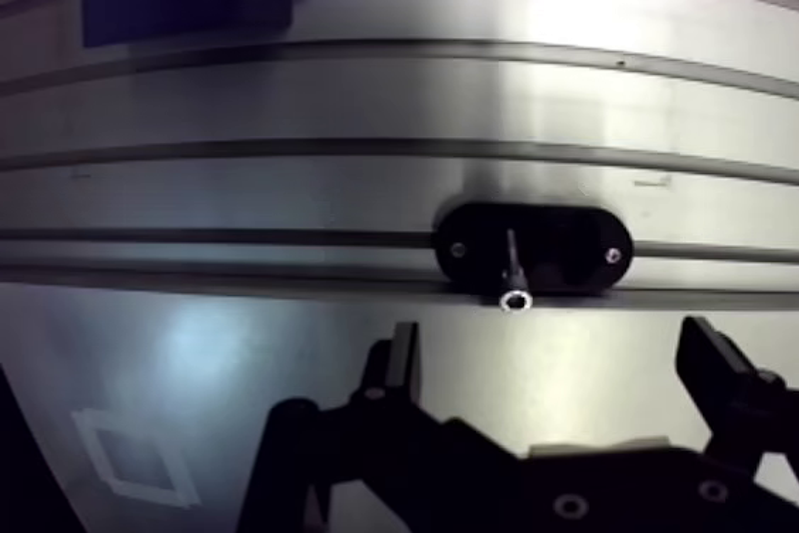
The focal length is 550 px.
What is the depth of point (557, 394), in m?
0.32
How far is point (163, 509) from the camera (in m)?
0.37
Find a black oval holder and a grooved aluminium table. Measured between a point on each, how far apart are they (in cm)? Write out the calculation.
Black oval holder: at (573, 244), depth ≈ 27.4 cm
Grooved aluminium table: at (425, 101), depth ≈ 25.4 cm
Offset in the image plane ≈ 10.1 cm
Depth offset = 27.4 − 25.4 = 2.0 cm
Straight-line distance = √(offset in the image plane² + depth offset²) = √(10.1² + 2.0²) = 10.3 cm
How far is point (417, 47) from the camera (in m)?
0.24
